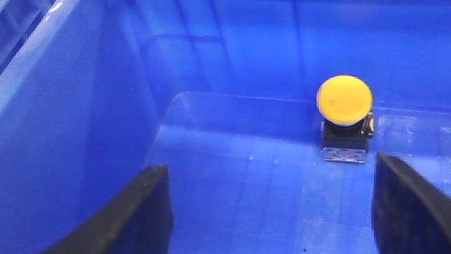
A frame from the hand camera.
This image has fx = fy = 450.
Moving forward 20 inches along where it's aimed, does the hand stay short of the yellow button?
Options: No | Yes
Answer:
No
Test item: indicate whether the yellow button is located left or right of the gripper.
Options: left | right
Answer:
right
